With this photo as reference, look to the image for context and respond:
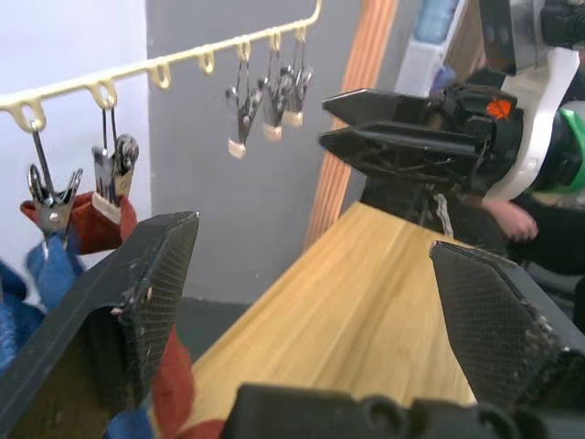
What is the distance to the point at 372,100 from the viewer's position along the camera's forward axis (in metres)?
0.211

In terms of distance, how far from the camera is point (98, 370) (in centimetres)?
6.3

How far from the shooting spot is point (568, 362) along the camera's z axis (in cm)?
6.1

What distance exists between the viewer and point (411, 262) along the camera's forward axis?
537 millimetres

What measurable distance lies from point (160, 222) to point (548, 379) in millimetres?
84

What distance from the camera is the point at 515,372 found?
6.9cm

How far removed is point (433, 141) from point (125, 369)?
15.4 cm

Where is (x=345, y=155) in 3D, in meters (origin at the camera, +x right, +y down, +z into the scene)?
(0.025, -0.031, 0.178)

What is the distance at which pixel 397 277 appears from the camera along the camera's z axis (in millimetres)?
511

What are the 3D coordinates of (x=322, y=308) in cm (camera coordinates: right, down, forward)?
(3.6, 11.3, 45.5)

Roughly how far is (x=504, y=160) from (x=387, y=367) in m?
0.282

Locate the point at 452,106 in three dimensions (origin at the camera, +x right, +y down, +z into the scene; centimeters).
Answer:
(8.2, -5.8, 18.6)

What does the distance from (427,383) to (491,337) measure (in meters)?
0.339

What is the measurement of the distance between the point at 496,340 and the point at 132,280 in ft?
0.242

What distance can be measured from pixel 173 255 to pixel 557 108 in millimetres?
183

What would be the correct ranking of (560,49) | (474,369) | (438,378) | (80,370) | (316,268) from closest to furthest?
(80,370) < (474,369) < (560,49) < (438,378) < (316,268)

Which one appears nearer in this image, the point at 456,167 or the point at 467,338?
the point at 467,338

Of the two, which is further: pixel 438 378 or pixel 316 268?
pixel 316 268

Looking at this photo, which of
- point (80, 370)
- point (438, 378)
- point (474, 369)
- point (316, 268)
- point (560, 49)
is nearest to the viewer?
point (80, 370)

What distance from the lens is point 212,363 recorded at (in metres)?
0.377

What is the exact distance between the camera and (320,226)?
62.1 centimetres

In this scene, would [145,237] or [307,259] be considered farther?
[307,259]

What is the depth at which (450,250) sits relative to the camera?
101mm
